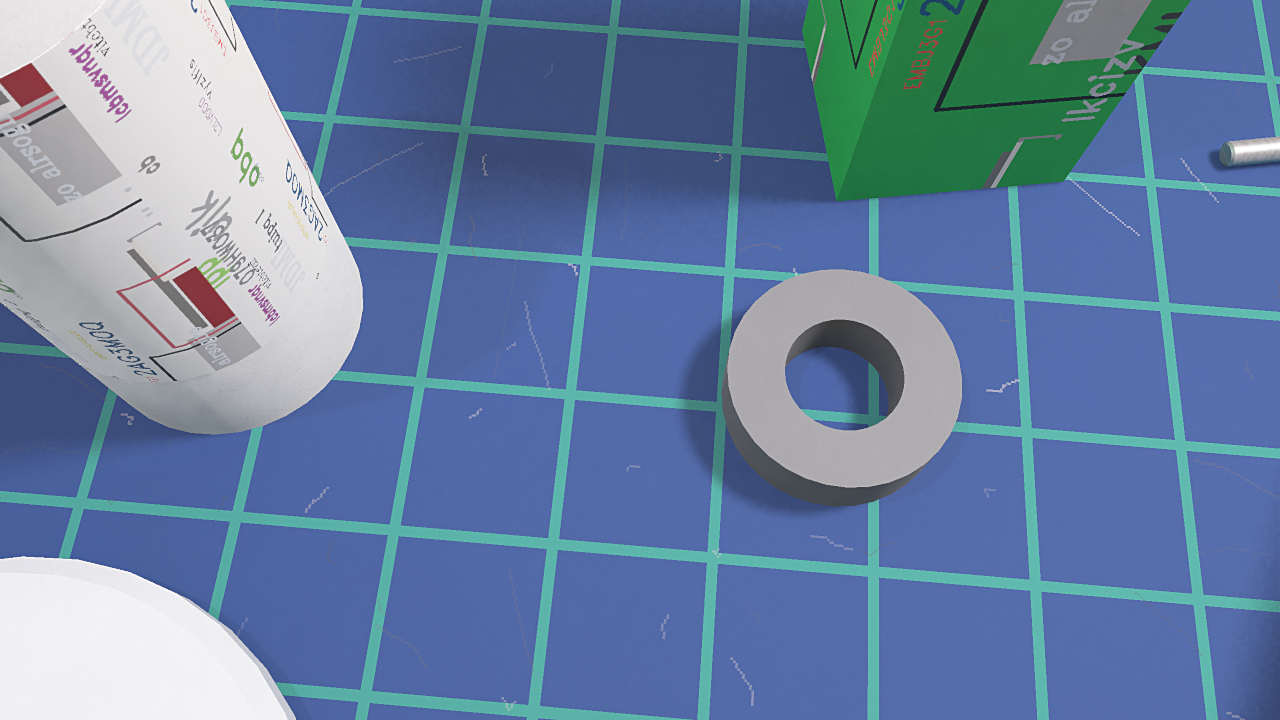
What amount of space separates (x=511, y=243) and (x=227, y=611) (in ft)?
0.424

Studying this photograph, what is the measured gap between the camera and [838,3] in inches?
11.92

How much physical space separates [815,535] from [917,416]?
0.138 feet

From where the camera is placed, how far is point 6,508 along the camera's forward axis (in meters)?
0.288

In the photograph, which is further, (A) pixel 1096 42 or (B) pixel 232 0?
(B) pixel 232 0

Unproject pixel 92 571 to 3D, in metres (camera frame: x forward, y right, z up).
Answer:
(0.266, -0.137, -0.053)

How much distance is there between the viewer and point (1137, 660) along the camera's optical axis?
27.6cm

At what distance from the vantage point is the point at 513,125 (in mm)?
336

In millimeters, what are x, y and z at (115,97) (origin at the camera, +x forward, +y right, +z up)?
(178, -88, 44)

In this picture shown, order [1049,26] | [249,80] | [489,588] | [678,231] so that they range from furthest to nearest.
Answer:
1. [678,231]
2. [489,588]
3. [1049,26]
4. [249,80]

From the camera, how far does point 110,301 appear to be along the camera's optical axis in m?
0.220

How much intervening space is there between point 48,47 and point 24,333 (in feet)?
0.572

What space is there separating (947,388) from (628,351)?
0.089 metres

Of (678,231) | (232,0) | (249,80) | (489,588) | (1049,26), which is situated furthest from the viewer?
(232,0)

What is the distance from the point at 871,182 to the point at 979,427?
7.9 centimetres

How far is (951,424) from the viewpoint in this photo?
280 millimetres

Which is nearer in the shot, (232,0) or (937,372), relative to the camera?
(937,372)

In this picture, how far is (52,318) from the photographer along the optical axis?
0.226 metres

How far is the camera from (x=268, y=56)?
34.5 cm

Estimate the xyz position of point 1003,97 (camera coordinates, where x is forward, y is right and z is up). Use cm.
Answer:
(28.4, 9.7, 7.0)

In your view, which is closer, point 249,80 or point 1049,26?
point 249,80

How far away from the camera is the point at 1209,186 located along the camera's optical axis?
1.084ft

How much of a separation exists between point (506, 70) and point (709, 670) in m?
0.197
